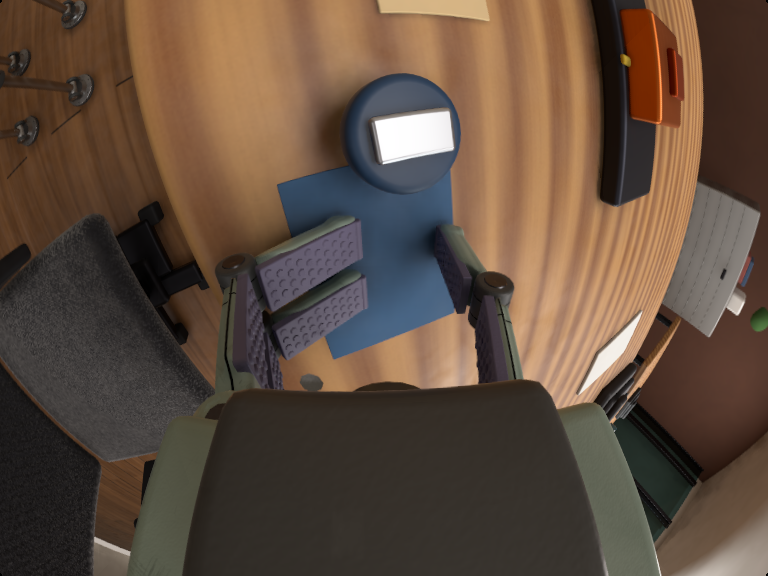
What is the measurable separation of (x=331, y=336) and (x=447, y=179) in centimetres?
10.0

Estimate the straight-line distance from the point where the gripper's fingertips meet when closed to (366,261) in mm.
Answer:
8

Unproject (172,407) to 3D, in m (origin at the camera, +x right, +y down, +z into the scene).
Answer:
(-0.412, 0.233, 0.421)

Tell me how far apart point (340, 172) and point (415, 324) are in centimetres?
9.8

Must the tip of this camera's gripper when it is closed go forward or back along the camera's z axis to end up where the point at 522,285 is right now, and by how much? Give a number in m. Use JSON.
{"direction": "forward", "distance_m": 0.063}

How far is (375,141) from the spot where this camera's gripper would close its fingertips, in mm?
61

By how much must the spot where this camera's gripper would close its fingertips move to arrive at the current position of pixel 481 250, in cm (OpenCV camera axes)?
(5.9, -0.9, 3.1)

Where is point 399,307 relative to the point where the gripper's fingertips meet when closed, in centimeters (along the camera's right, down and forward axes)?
(1.0, 2.4, 2.6)

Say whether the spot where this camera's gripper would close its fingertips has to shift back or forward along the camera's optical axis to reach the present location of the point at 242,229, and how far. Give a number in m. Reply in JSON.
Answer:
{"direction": "back", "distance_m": 0.025}

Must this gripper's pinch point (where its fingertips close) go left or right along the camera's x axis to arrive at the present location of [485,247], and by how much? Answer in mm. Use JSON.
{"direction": "right", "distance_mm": 62}

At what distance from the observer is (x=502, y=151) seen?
135mm

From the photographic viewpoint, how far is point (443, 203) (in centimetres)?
13.7

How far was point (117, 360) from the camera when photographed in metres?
0.34

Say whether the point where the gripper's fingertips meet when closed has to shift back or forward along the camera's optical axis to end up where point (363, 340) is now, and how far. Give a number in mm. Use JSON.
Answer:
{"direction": "forward", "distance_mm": 28}

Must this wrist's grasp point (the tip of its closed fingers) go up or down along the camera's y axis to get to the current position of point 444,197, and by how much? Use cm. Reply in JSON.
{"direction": "up", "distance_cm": 3.1}

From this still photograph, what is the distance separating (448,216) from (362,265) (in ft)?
0.17

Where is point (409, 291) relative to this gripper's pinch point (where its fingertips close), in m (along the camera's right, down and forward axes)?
(0.015, 0.016, 0.024)

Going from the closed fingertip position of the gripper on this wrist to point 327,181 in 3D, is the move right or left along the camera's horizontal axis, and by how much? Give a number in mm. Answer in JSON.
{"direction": "left", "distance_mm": 22}

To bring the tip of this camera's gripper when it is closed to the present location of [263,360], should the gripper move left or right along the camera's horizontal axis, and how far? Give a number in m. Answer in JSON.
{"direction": "left", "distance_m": 0.032}

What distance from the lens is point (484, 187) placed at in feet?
0.47
